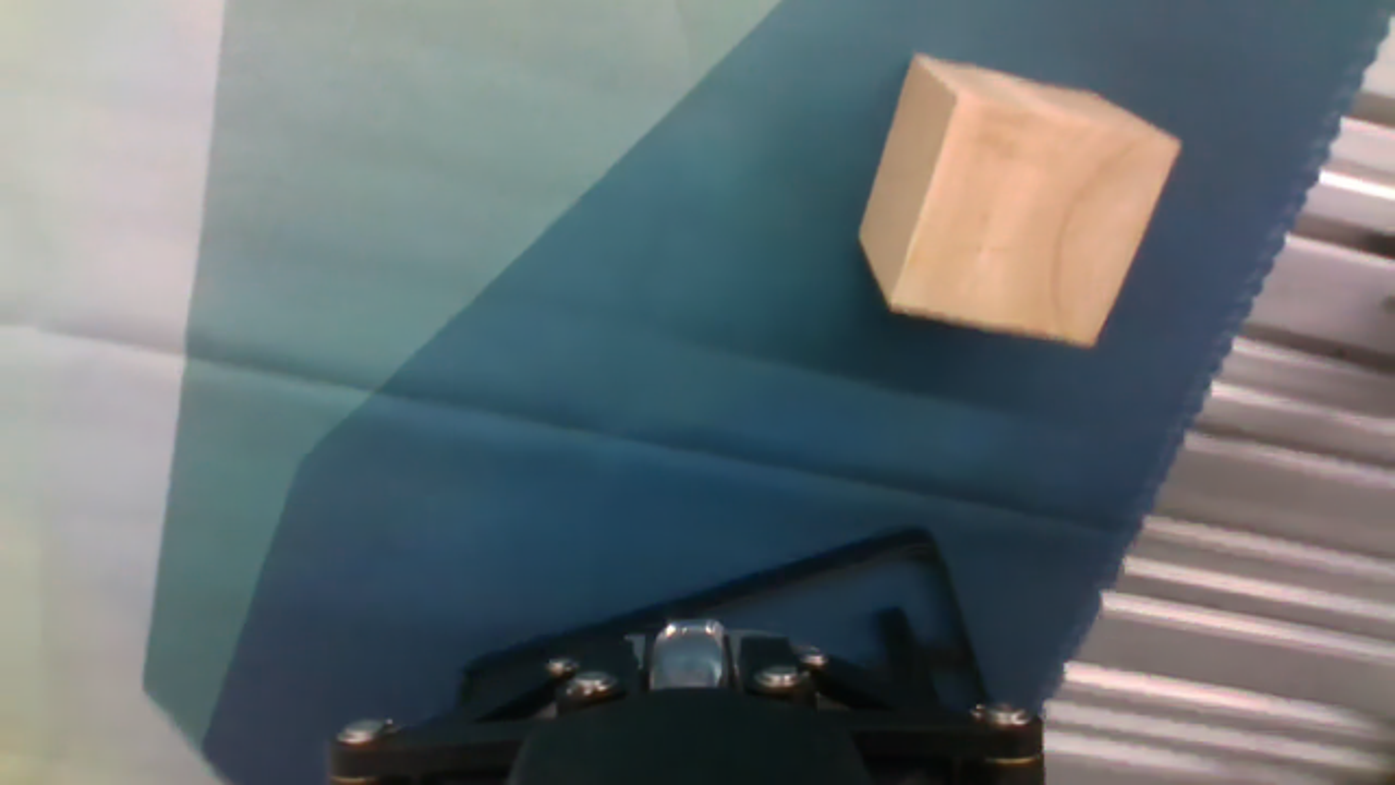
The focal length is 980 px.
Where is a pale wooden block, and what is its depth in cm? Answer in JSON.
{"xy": [1025, 171], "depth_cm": 26.4}
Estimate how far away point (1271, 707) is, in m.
0.43
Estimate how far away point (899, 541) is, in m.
0.38
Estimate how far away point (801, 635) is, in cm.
40.7
